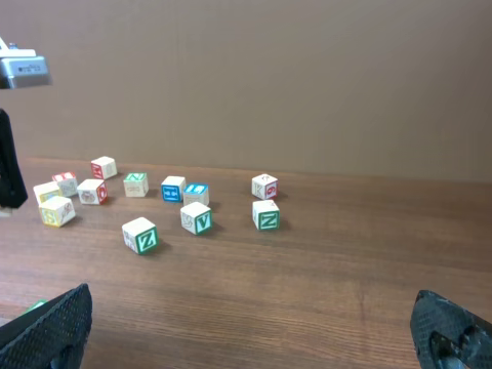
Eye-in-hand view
- With x growing to the right, is centre_x minus the pale cube near (139, 230)'s x less than zero? Answer in JSON.
- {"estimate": "no"}
- If you stuck a marker halfway between the pale cube near (139, 230) and the top block near (262, 183), which side of the marker would the pale cube near (139, 230) be on, right or left? Answer in JSON.
- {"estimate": "left"}
